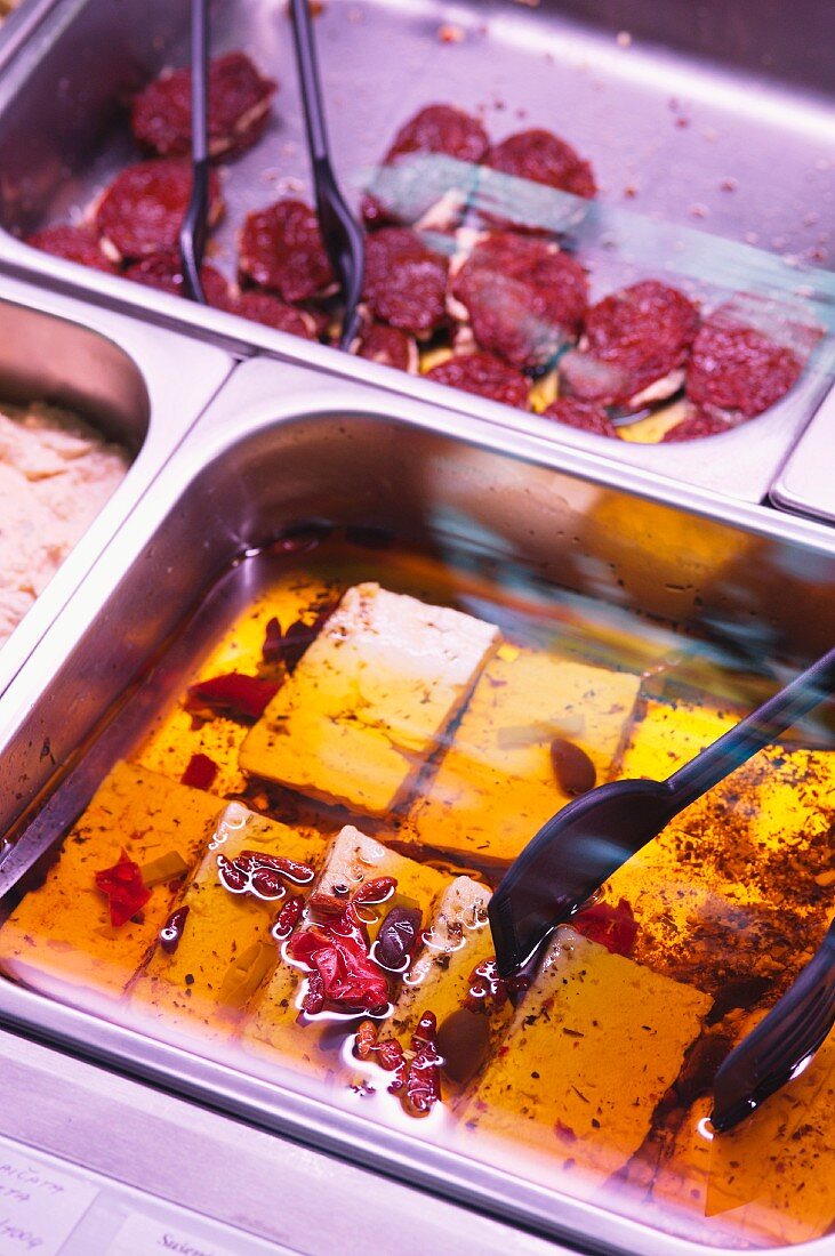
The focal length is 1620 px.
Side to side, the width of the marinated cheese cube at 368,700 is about 5.2 centimeters.
